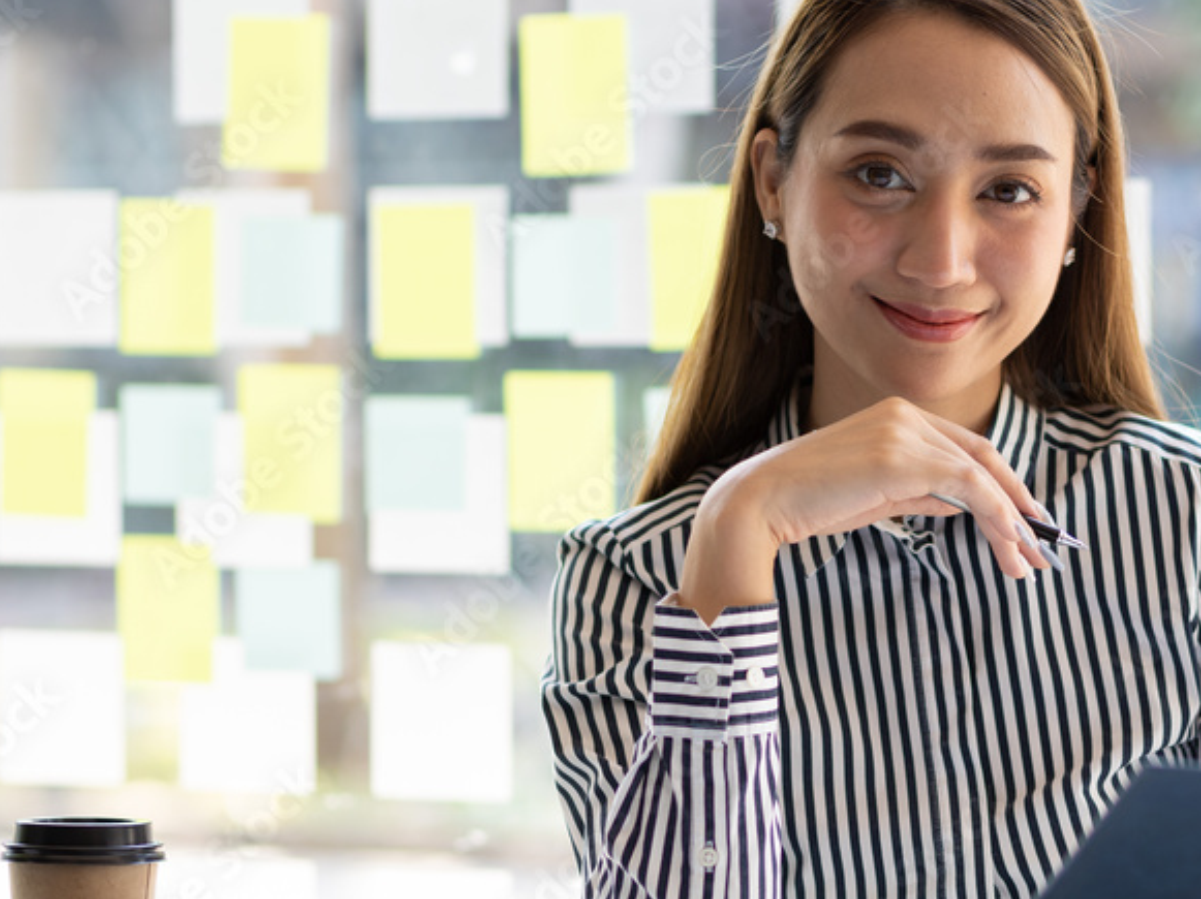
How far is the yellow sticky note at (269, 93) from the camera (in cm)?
363.1
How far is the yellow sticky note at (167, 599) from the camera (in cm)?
373.8
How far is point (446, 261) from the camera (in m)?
3.543
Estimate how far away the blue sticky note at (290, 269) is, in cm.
364.5
